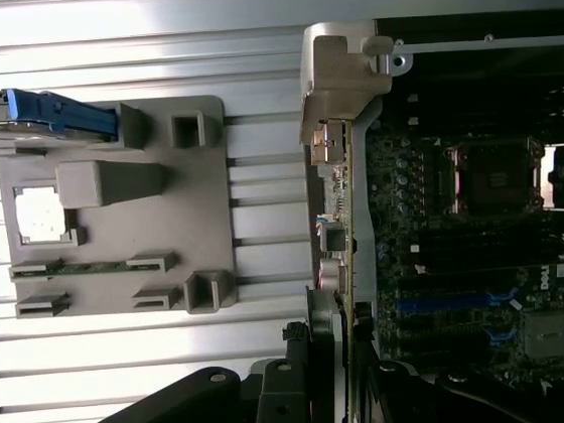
What is the Euclidean distance between the memory stick at <81, 268> and the bench at <137, 33>?
=> 22.8 cm
How wide must the gripper open to fit around the square chip at <41, 217>?
=> 4.5 cm
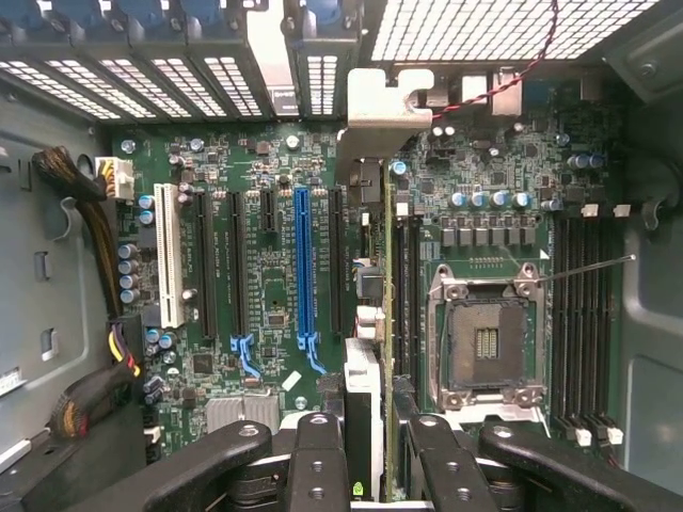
How wide must the gripper open to fit around the empty processor socket at <485, 342>?
=> 4.8 cm
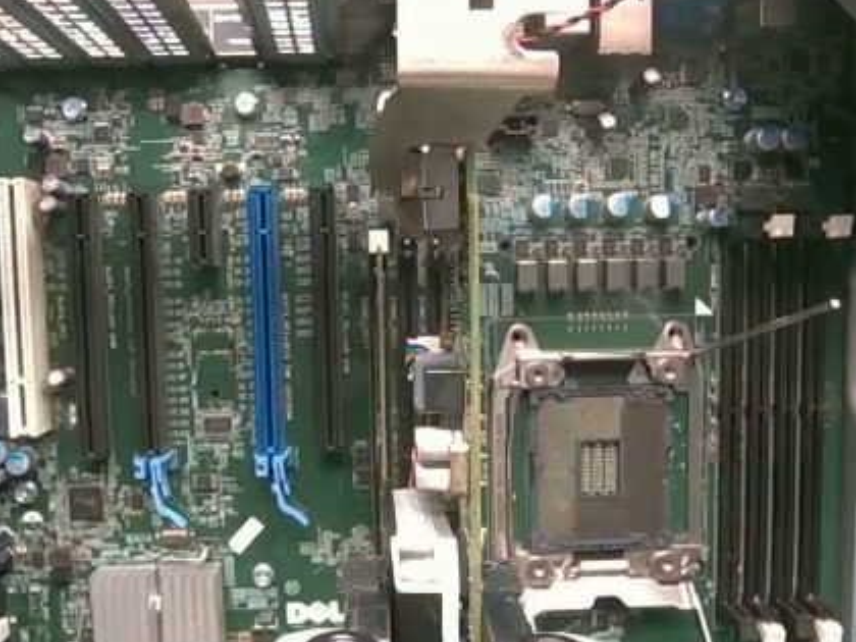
How wide must the gripper open to fit around the empty CPU socket at <592, 465>?
=> 4.9 cm
